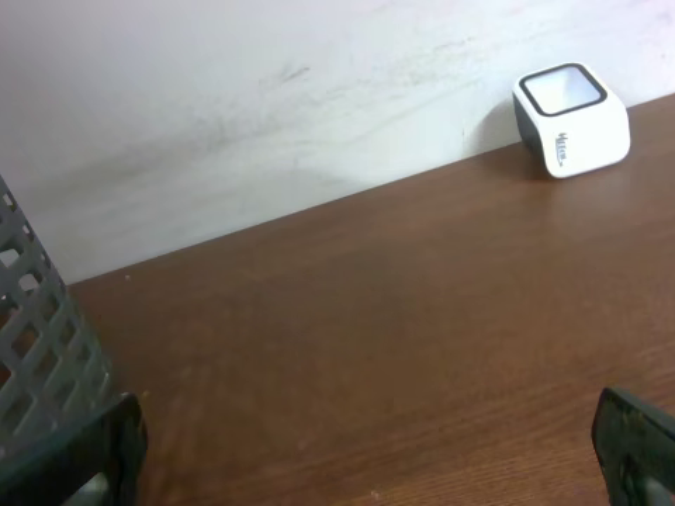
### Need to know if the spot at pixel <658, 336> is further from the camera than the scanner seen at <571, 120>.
no

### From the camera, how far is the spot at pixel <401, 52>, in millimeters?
Around 548 mm.

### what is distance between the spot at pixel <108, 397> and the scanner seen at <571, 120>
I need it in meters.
Around 0.499 m.

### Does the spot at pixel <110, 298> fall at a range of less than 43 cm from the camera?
no

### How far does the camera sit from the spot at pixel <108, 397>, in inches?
Roughly 14.8 in from the viewpoint.

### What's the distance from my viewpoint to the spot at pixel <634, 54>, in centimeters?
I'd say 54.5 cm.

